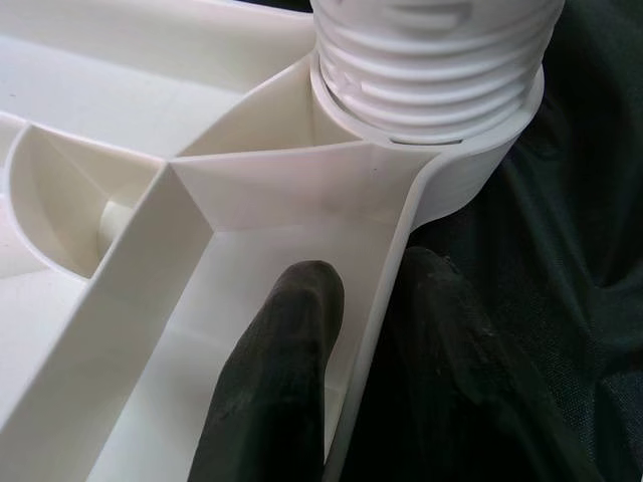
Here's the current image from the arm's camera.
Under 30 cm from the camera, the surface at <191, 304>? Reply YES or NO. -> YES
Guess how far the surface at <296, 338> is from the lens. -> 6.4 cm
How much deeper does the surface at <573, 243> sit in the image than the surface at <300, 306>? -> 4.1 cm
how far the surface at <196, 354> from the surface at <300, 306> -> 6.3 cm
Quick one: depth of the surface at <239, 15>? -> 13.8 cm
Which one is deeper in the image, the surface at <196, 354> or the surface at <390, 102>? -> The surface at <196, 354>
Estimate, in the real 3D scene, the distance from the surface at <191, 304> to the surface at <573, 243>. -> 11.3 cm
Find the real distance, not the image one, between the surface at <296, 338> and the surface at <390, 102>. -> 5.4 cm
